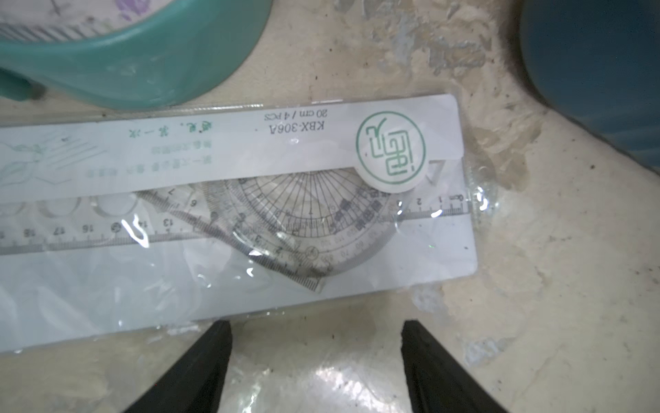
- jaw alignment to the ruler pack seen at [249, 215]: 3.0 cm to the left; 4.0 cm up
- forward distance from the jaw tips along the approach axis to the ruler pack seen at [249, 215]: 2.0 cm
